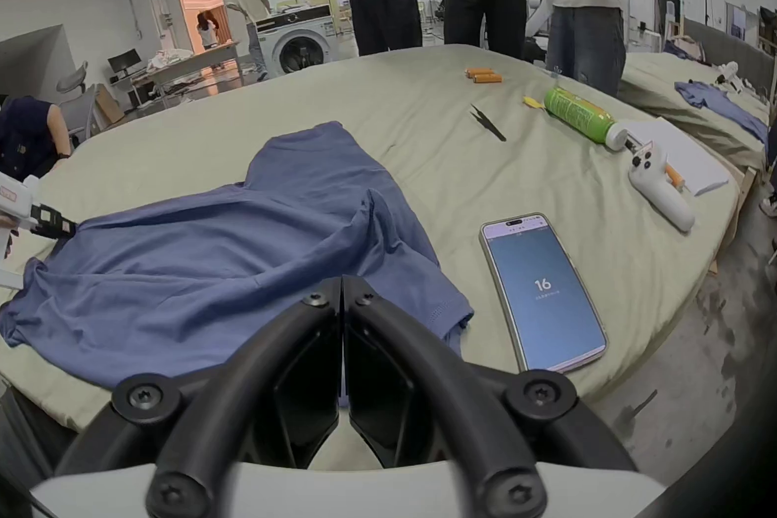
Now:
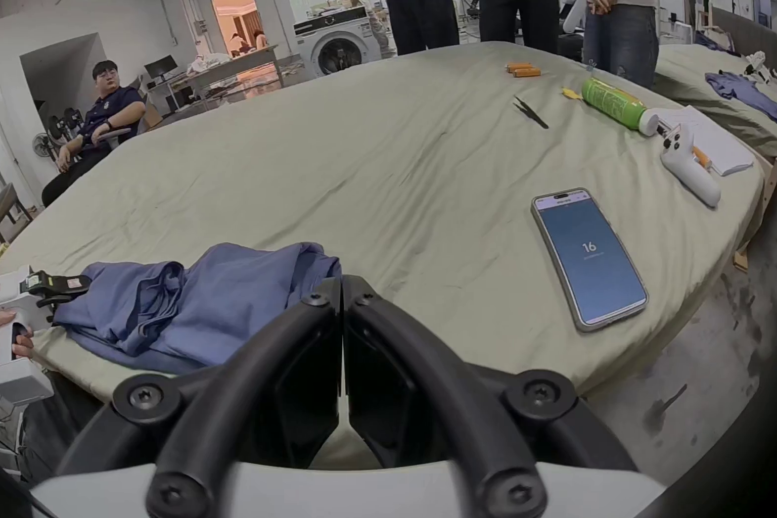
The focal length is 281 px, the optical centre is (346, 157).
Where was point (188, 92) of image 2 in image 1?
[149, 88]
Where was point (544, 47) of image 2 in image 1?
[509, 51]
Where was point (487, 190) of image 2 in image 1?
[433, 212]
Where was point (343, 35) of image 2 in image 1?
[306, 34]
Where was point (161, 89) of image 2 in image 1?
[124, 84]
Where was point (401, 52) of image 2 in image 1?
[362, 52]
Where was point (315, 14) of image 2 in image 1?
[279, 11]
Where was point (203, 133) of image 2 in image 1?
[153, 135]
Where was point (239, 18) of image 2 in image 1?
[205, 12]
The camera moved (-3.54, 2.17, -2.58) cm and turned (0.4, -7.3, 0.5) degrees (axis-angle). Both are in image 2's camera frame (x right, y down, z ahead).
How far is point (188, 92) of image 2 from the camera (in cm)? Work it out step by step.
In image 1: (149, 88)
Lens distortion: too large to triangulate
Depth by eye ≈ 576.0 cm
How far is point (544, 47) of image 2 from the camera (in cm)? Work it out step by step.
In image 1: (509, 51)
Lens distortion: too large to triangulate
Depth by eye ≈ 112.5 cm
